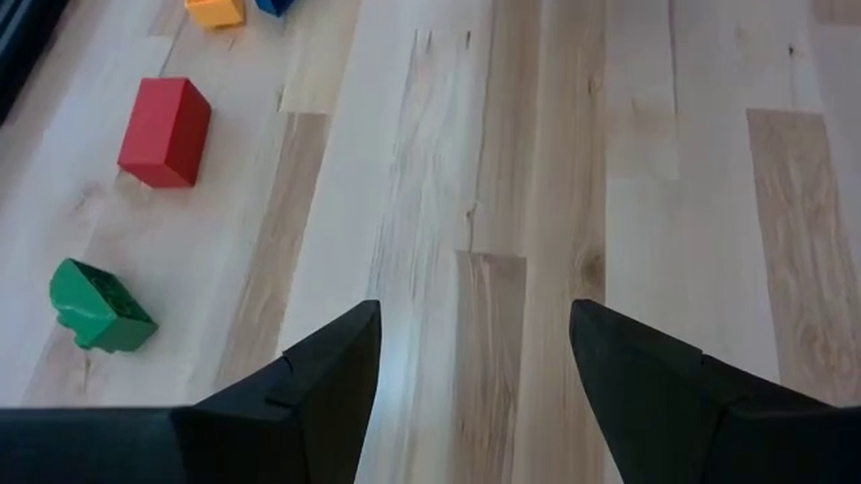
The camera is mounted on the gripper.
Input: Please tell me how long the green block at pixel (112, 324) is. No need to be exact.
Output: 5 centimeters.
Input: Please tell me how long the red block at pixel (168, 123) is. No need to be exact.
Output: 7 centimeters.
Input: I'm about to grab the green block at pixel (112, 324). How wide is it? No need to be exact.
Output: 3 centimeters.
